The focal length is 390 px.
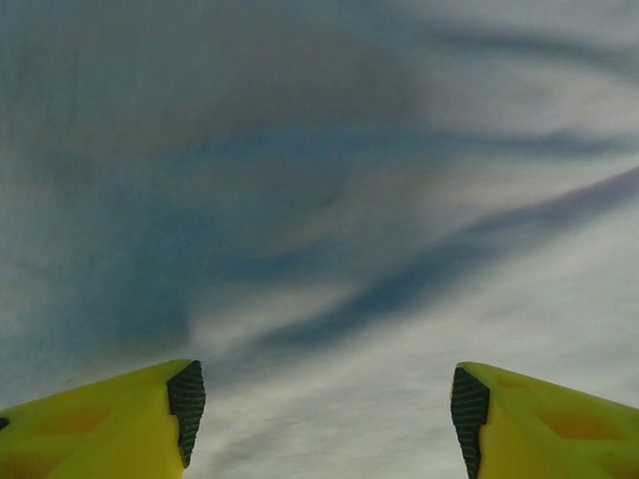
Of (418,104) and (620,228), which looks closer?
(418,104)

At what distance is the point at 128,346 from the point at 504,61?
5.27 inches

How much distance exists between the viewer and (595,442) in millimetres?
57

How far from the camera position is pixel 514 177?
121mm

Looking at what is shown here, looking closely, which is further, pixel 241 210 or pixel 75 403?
pixel 241 210

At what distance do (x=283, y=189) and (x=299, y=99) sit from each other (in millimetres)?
24

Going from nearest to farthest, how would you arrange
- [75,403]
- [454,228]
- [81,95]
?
[75,403] < [81,95] < [454,228]

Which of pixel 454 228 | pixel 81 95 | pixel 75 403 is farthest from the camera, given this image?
pixel 454 228

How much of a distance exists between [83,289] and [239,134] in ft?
0.184

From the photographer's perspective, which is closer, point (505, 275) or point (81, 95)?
point (81, 95)

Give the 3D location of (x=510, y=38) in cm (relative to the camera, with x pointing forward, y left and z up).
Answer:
(11.4, -5.6, 5.9)

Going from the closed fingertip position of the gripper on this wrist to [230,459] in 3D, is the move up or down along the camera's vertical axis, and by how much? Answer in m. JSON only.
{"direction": "down", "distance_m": 0.031}

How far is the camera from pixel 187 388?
8.5 centimetres

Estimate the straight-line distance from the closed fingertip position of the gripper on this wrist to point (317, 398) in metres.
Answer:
0.028

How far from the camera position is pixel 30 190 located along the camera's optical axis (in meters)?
0.092

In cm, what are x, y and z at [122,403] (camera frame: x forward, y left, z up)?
(6.9, 3.5, -3.0)

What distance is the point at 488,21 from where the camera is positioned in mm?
111

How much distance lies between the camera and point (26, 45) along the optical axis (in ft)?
0.285

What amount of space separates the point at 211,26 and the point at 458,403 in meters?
0.108

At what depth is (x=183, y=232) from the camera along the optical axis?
101 mm

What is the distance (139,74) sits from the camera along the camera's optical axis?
0.305 feet

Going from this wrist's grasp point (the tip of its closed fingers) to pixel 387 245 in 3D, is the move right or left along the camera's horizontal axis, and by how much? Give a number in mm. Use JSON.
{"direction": "right", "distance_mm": 19}

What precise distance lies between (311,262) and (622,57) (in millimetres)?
119

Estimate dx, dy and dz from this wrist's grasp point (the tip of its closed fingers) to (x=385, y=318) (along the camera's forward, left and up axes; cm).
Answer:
(2.5, -1.9, 1.0)

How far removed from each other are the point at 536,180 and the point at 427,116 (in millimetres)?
43

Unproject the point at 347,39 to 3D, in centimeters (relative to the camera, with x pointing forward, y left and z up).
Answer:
(10.3, -0.8, 5.3)

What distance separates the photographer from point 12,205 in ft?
0.299
